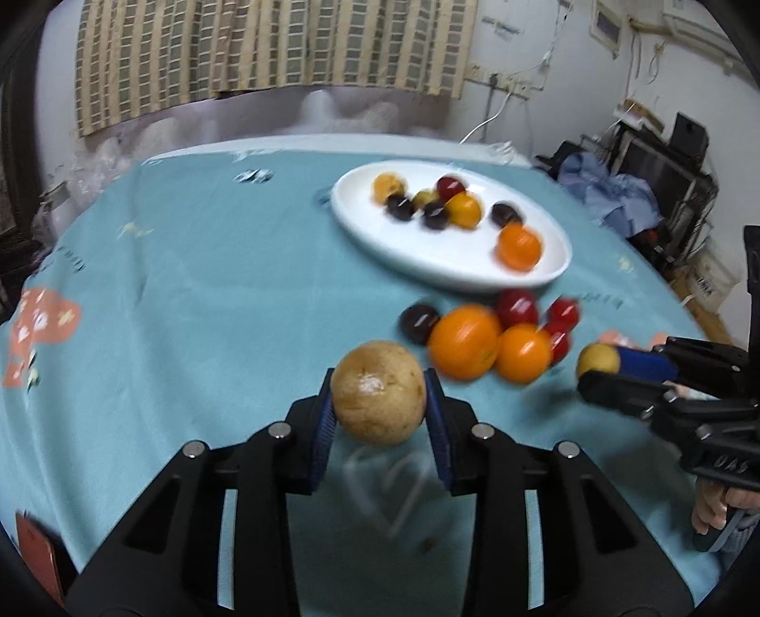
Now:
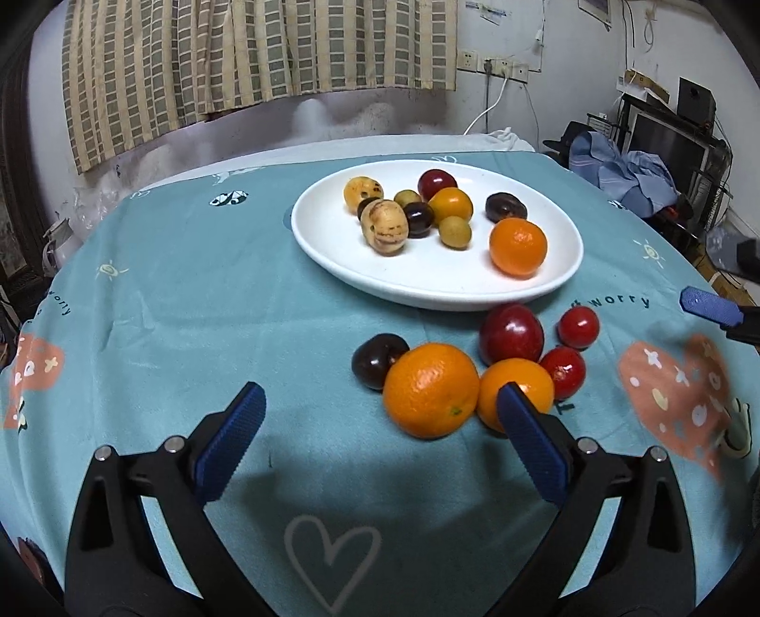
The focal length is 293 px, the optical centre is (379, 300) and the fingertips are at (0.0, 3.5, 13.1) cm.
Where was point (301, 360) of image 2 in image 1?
[350, 320]
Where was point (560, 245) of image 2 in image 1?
[552, 249]
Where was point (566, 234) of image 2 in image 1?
[558, 242]
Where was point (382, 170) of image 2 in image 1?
[403, 169]
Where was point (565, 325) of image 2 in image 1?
[554, 311]
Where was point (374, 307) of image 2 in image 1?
[405, 283]
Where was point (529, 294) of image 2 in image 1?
[528, 284]
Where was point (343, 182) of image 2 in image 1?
[372, 176]
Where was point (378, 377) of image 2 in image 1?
[423, 332]
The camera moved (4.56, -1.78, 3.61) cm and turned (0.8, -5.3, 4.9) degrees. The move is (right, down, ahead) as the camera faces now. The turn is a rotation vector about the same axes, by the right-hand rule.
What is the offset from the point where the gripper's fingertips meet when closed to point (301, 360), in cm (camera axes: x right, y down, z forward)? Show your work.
Same point in image 1: (350, 320)
Lens distortion: small
Without the rotation = (350, 320) rotated by (-0.8, 5.3, -4.9) degrees = (379, 325)
Parallax in x = 379 - 301 = 78 px
Pixels from centre = 379 - 379 = 0 px
Depth = (focal length * move right - pixels from centre * move ahead) / parallax = (293 * 4.56 - 0 * 3.61) / 78 = (1336.08 - 0) / 78 = 1336.08 / 78 = 17.1 cm
Right of the camera ~ -4.8 cm
Down from the camera ~ 3.7 cm
Offset = (right, down, depth) - fingertips = (-4.8, 3.7, 17.1) - (0.0, 3.5, 13.1) = (-4.8, 0.2, 4.0) cm
Is that point where the fingertips would close? no
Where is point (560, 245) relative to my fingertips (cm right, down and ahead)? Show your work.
Same point in image 1: (552, 249)
Lens distortion: too large to triangulate
Depth by eye ~ 22.0 cm
Right of the camera ~ 16.0 cm
Down from the camera ~ -4.9 cm
Offset = (right, down, depth) - fingertips = (16.0, -4.9, 22.0) - (0.0, 3.5, 13.1) = (16.0, -8.4, 8.9) cm
Is that point where the fingertips would close? no
